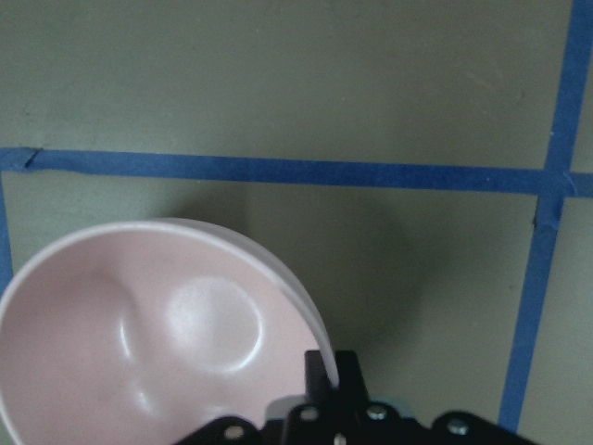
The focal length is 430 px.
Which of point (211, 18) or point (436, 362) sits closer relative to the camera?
point (211, 18)

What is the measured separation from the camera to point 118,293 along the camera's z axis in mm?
179

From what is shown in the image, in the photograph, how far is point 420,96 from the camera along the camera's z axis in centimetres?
16.7

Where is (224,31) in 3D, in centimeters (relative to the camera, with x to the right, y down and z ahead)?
(-2.8, -7.4, 16.6)

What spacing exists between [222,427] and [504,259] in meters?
0.134

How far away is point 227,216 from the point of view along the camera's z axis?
184mm

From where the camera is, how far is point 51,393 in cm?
16.3

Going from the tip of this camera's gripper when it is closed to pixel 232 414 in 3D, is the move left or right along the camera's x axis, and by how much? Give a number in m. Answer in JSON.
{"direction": "left", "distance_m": 0.041}

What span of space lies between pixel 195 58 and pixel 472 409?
0.196m

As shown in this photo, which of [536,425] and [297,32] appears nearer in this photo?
[297,32]

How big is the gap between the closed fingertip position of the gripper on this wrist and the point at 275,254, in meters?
0.056

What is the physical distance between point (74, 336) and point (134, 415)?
4.3 centimetres

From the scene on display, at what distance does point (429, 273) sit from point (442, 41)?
0.093 meters

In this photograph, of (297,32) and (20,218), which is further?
(20,218)

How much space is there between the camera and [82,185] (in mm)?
185

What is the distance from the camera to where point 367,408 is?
115mm

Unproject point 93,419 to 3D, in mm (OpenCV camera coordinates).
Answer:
(-82, 79, 172)

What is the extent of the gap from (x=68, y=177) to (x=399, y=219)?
0.142 meters

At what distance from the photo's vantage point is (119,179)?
0.599ft

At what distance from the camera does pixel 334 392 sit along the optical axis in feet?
0.428

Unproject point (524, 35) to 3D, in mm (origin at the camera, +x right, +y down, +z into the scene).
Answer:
(84, -70, 159)

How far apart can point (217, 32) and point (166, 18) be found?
0.067 ft

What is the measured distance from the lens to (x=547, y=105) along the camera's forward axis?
0.164 metres

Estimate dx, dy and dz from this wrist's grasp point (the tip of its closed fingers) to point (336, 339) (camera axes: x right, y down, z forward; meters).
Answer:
(0.006, -0.005, 0.035)

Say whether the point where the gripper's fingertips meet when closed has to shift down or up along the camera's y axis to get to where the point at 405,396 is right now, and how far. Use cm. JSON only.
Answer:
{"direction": "down", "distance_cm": 2.2}
